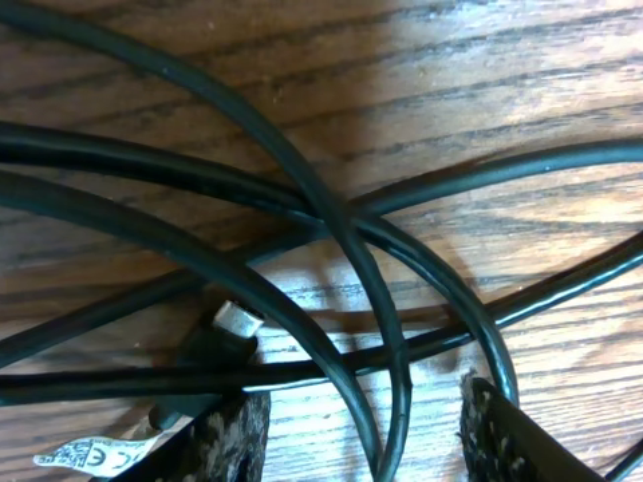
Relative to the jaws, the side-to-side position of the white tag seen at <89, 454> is 6 centimetres left.
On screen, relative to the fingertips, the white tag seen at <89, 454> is lower.
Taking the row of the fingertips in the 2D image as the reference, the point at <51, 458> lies below it.
